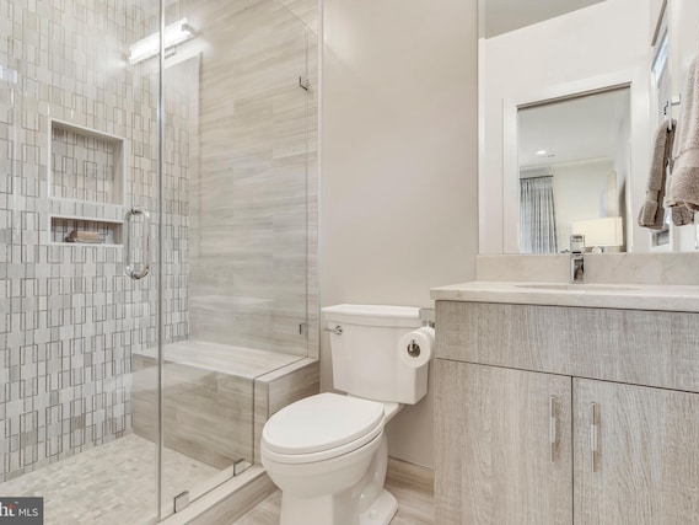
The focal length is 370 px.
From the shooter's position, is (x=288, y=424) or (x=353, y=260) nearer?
(x=288, y=424)

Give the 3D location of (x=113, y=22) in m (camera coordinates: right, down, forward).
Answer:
(-1.13, -1.15, 1.78)

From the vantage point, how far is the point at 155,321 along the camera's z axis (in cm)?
170

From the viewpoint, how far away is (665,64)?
4.11ft

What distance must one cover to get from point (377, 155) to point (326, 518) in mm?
1469

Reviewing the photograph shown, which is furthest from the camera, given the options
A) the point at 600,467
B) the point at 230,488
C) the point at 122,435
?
the point at 122,435

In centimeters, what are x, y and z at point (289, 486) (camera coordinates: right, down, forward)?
(-18, 68, 113)

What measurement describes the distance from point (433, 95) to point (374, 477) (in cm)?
163

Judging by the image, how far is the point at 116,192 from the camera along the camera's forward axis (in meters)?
1.88

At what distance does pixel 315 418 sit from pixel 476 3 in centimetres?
177

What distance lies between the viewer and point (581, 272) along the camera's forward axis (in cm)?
134

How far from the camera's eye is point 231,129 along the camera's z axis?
1.99 metres

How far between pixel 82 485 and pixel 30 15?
77.3 inches

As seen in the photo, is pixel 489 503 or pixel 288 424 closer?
pixel 489 503

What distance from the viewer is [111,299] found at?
179cm

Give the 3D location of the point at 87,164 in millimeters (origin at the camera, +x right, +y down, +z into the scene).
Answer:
(-1276, -480, 1822)

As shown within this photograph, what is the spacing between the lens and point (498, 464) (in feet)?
3.29

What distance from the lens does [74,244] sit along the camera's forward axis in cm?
173

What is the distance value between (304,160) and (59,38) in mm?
1182

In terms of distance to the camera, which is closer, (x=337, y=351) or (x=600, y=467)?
(x=600, y=467)

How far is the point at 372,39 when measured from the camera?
179 cm

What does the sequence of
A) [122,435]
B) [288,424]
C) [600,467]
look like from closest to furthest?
[600,467]
[288,424]
[122,435]

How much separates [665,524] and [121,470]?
1.91 metres
